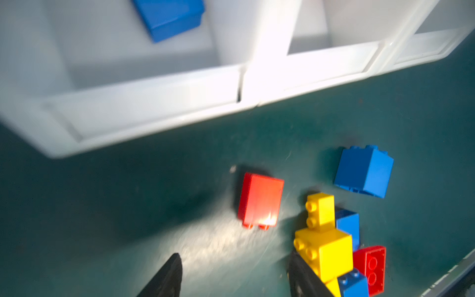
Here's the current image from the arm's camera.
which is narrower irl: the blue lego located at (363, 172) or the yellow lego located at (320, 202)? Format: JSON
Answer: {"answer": "yellow lego"}
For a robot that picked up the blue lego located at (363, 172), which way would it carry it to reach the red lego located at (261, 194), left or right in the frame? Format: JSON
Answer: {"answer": "left"}
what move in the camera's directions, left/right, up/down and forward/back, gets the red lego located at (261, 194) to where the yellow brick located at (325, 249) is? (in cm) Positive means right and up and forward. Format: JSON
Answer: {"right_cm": 5.7, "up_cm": -4.6, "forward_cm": 0.7}
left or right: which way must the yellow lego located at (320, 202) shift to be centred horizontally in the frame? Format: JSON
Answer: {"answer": "left"}
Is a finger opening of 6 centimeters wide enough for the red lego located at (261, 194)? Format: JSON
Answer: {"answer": true}
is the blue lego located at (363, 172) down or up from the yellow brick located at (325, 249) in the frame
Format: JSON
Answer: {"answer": "up"}
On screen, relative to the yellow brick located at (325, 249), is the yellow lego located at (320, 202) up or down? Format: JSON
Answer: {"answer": "up"}
